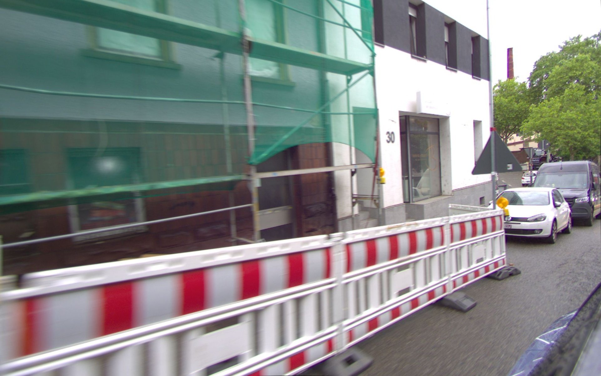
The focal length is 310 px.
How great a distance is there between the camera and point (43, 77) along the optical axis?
3765mm

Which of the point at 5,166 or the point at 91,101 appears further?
the point at 91,101

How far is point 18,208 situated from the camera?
3120 millimetres

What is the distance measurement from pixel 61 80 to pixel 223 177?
2290 mm

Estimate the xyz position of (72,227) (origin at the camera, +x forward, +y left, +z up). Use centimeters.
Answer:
(398, 287, -53)

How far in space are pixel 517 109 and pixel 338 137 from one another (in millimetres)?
51109

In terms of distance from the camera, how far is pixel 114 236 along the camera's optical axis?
4376 millimetres

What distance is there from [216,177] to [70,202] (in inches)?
65.6

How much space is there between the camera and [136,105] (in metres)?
4.43

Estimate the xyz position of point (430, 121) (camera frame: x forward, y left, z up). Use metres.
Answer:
(10.74, -4.62, 2.09)

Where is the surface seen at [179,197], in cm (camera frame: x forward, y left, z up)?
(479, 181, -20)

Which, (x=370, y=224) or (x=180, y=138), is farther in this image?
(x=370, y=224)

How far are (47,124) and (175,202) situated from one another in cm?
182

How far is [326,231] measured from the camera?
270 inches

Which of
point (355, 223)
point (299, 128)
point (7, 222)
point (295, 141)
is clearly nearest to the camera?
point (7, 222)

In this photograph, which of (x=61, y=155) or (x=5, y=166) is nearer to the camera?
(x=5, y=166)

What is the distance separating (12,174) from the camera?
10.0 ft

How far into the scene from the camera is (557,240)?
8472 millimetres

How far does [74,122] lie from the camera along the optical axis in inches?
147

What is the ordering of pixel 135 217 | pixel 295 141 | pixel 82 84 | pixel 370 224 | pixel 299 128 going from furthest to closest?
pixel 370 224 > pixel 295 141 > pixel 299 128 > pixel 135 217 > pixel 82 84

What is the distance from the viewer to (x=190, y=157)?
4726 mm

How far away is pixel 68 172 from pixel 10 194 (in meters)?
0.89

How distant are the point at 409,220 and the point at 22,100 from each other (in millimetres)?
9053
